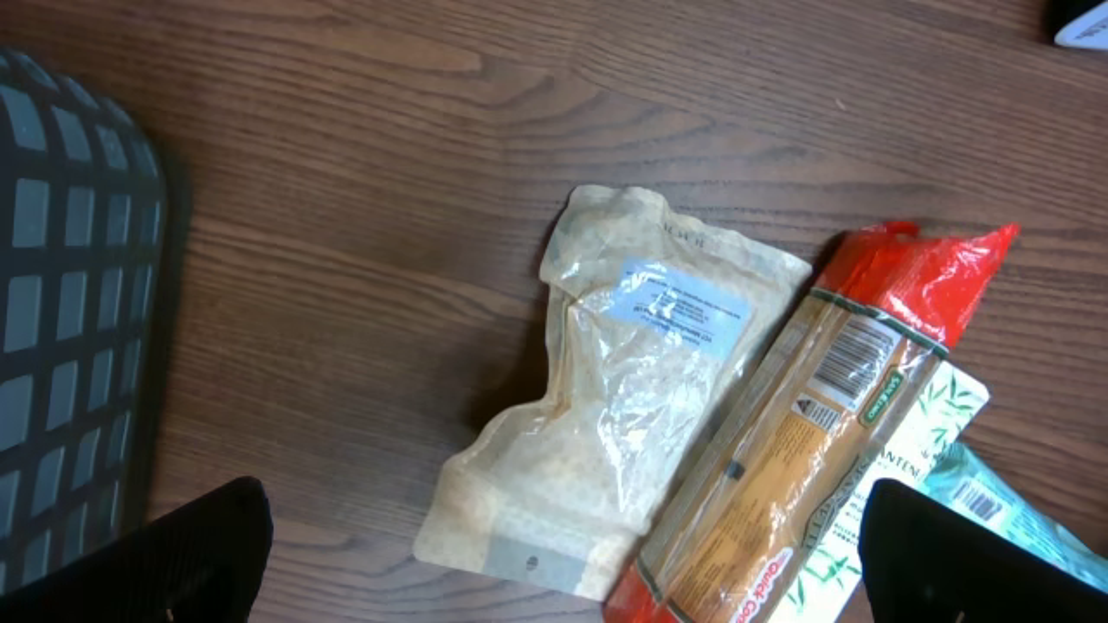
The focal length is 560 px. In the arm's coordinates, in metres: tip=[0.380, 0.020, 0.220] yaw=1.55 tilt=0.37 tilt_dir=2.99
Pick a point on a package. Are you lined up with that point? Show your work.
Package: pixel (670, 291)
Going straight down, the gripper lands at: (534, 336)
Error right in the image ≈ 0.068 m
Error up in the image ≈ 0.028 m
Image right, in the arm's axes = (cos(yaw), sin(yaw)) = (cos(1.55), sin(1.55)) = (0.021, 1.000)
Image up, in the arm's axes = (-sin(yaw), cos(yaw)) = (-1.000, 0.021)
Move = error right × image right + error up × image up = 0.068 × (0.021, 1.000) + 0.028 × (-1.000, 0.021) = (-0.027, 0.069) m
Target = tip + move = (0.380, 0.020) + (-0.027, 0.069) = (0.353, 0.089) m
Length of the move = √((-0.027)² + 0.069²) = 0.074 m
Lined up (within 0.02 m)? 0.074 ≥ 0.02, so no
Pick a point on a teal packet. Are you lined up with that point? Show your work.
Teal packet: pixel (963, 485)
Going straight down, the gripper lands at: (534, 336)
Error right in the image ≈ 0.250 m
Error up in the image ≈ -0.084 m
Image right, in the arm's axes = (cos(yaw), sin(yaw)) = (cos(1.55), sin(1.55)) = (0.021, 1.000)
Image up, in the arm's axes = (-sin(yaw), cos(yaw)) = (-1.000, 0.021)
Move = error right × image right + error up × image up = 0.250 × (0.021, 1.000) + (-0.084) × (-1.000, 0.021) = (0.089, 0.248) m
Target = tip + move = (0.380, 0.020) + (0.089, 0.248) = (0.469, 0.268) m
Length of the move = √(0.089² + 0.248²) = 0.263 m
Lined up (within 0.02 m)? 0.263 ≥ 0.02, so no
